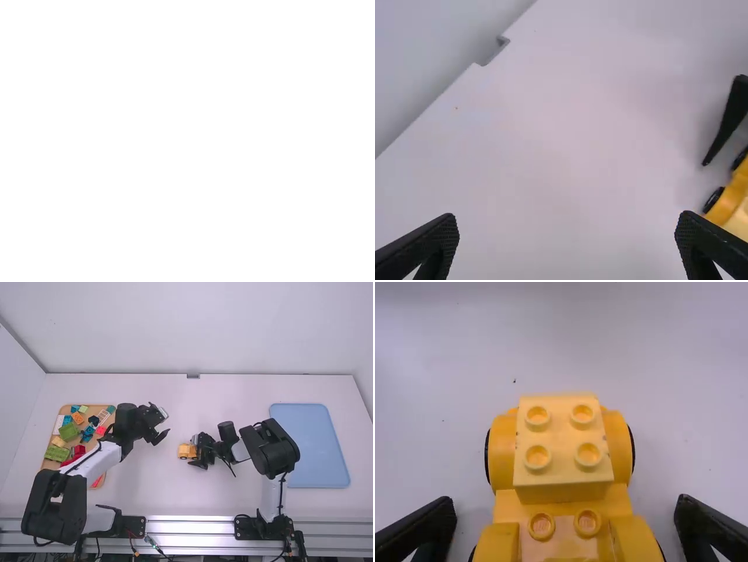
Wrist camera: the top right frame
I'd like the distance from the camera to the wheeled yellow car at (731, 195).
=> 0.172 m
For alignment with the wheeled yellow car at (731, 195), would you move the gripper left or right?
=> Right
